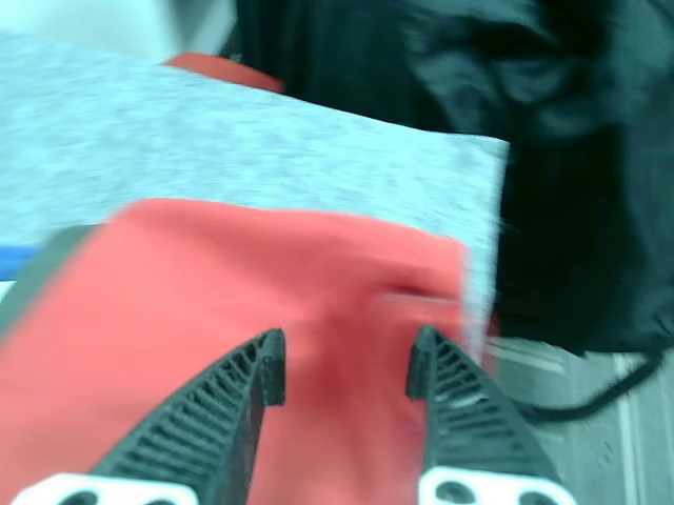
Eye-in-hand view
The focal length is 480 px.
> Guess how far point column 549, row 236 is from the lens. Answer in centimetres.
I'd say 47.4 centimetres.
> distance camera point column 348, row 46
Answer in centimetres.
Roughly 43.6 centimetres from the viewpoint.
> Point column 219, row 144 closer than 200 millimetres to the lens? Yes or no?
no
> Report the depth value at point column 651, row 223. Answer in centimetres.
41.8 centimetres or so.
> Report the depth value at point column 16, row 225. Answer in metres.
About 0.286 metres from the camera.
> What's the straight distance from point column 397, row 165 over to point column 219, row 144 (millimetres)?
That's roughly 124 millimetres.
